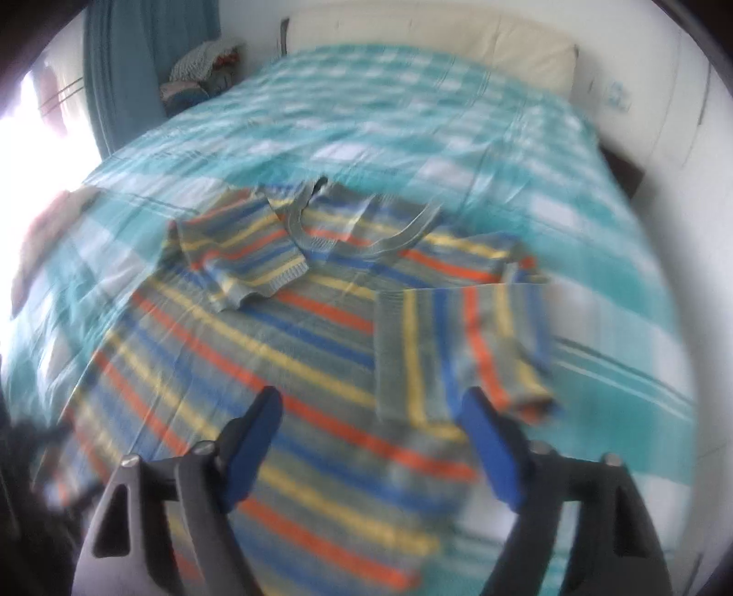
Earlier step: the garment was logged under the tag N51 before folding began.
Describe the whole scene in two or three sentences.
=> A striped, short-sleeved top is spread out on a bed with a teal and white checked cover, with its sleeves folded inward. Two dark gripper fingers with blue pads reach in from the bottom of the view. Behind the bed are a cream headboard and a blue curtain beside a bright window.
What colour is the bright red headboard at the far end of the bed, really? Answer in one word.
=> Cream
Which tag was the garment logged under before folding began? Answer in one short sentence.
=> The garment was logged under the tag N51.
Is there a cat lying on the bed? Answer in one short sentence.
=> No, there is no cat on the bed.
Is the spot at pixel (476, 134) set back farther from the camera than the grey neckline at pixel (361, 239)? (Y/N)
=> Y.
